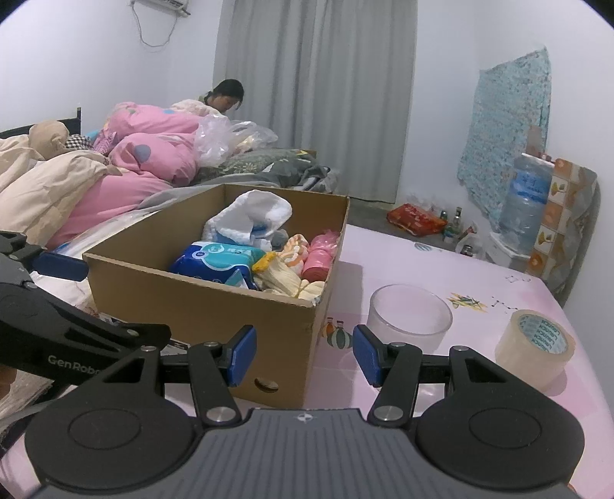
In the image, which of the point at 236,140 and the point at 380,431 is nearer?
the point at 380,431

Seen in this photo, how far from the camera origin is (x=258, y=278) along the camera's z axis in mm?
338

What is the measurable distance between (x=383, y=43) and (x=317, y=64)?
0.710 meters

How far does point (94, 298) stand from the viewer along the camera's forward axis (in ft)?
0.703

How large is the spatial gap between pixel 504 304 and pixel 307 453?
0.471 meters

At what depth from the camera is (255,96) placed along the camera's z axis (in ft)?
8.706

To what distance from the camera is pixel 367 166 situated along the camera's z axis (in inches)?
104.80

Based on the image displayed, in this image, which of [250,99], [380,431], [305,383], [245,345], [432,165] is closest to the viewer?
[380,431]

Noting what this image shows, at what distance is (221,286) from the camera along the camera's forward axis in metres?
0.177

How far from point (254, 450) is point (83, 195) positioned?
47.8cm

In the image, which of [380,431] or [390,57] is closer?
[380,431]

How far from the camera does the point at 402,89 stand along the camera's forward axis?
2256 mm

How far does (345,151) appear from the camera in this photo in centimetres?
266.1

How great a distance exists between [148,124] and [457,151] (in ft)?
7.987

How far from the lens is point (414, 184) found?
250.5cm

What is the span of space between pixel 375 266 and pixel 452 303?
0.145 m

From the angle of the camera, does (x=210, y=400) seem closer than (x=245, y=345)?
Yes

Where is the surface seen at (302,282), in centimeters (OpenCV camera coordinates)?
(-0.5, 2.3, 34.6)

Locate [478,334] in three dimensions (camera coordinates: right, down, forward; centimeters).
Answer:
(22.6, 9.3, 32.0)

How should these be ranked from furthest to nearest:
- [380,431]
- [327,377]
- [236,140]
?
1. [236,140]
2. [327,377]
3. [380,431]

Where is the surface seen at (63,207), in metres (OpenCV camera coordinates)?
(-0.348, -0.079, 0.296)

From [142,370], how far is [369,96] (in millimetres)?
2902

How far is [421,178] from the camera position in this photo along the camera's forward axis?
2.456m
